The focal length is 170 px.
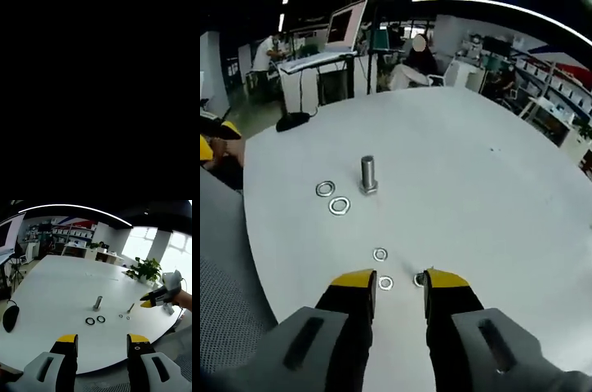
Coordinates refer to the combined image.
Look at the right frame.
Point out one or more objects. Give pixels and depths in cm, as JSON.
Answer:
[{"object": "white table", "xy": [471, 180], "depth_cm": 33.8}, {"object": "upright steel threaded stud", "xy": [368, 174], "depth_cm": 25.9}]

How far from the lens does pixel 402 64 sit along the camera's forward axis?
1837 mm

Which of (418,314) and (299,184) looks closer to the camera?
(418,314)

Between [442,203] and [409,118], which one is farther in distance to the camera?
[409,118]

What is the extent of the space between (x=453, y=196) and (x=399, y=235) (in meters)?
0.128

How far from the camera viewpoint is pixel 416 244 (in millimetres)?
241

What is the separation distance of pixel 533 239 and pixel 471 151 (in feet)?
0.868

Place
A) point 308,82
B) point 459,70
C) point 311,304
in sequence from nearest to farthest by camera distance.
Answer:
point 311,304 → point 308,82 → point 459,70

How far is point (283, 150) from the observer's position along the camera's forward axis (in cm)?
35.7

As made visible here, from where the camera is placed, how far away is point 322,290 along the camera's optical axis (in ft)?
0.610

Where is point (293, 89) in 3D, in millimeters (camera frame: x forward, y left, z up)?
(1548, 1258, 1314)

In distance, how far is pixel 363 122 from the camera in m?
0.451

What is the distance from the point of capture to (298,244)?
0.221 meters

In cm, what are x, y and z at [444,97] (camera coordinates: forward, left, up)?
(67.4, -22.3, 44.7)

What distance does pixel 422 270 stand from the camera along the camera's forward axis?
0.713ft

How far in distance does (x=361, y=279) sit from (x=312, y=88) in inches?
90.27

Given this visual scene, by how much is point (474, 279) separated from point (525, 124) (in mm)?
891

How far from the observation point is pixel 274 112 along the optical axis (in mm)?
2147
